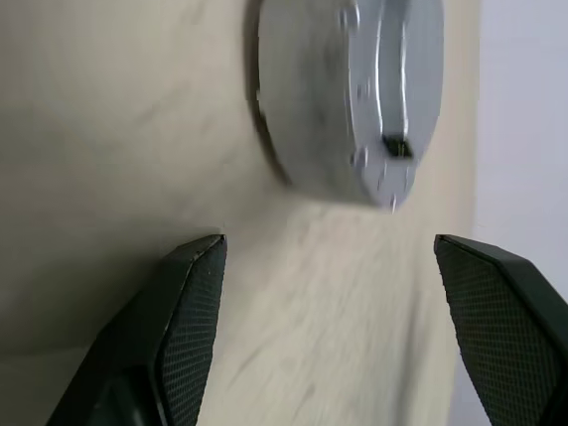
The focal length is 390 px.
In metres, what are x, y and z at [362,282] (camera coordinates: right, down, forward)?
(0.040, 0.035, 0.198)

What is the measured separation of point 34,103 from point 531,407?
95 millimetres

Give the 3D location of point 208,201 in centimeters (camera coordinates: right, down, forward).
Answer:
(-1.9, -0.3, 9.8)

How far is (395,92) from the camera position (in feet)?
0.335

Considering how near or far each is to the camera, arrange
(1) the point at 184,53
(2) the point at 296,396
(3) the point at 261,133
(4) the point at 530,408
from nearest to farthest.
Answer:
(4) the point at 530,408
(1) the point at 184,53
(3) the point at 261,133
(2) the point at 296,396

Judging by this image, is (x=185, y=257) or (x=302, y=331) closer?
(x=185, y=257)

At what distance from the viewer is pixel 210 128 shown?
0.312 feet

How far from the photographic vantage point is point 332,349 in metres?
0.171

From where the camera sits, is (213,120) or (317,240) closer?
(213,120)

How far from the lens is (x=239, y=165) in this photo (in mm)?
106

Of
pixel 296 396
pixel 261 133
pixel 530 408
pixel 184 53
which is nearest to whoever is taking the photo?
pixel 530 408

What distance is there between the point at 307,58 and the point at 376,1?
0.024 meters

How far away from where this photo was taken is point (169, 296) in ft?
0.222

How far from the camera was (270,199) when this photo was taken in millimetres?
122

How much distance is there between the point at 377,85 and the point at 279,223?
0.171 feet

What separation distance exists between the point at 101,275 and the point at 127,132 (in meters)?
0.028

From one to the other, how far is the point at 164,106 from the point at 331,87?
0.125ft

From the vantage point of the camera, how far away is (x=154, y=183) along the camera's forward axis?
0.083 meters

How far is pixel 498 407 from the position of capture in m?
0.072

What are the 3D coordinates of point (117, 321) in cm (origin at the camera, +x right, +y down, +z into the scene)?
(-2.7, 1.8, 6.3)

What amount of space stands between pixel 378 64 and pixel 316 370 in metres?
0.118

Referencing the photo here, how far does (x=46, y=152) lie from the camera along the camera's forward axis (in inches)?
2.54
